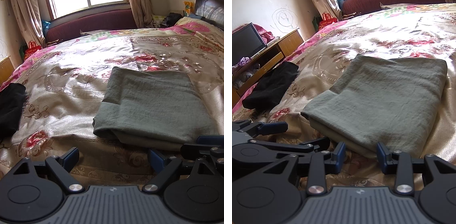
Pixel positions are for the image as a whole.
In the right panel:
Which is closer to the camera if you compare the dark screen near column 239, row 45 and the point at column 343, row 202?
the point at column 343, row 202
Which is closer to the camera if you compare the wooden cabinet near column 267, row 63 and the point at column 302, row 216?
the point at column 302, row 216
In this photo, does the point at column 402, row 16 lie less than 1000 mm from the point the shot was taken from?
yes
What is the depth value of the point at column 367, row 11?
approx. 189.5 cm
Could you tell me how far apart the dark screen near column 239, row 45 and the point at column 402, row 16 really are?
approx. 166.7 cm
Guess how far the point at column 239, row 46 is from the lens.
approx. 129.3 cm
